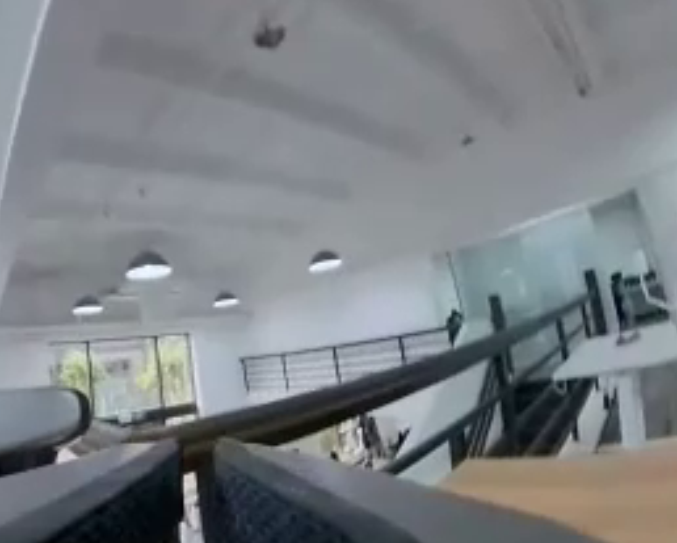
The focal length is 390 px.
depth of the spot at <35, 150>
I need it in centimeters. 142.3
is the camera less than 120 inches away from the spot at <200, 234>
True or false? false
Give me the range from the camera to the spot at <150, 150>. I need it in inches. 171.9
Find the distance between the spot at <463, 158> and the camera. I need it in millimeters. 6434
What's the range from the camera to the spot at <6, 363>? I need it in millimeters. 5355
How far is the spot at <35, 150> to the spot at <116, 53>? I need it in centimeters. 192.2
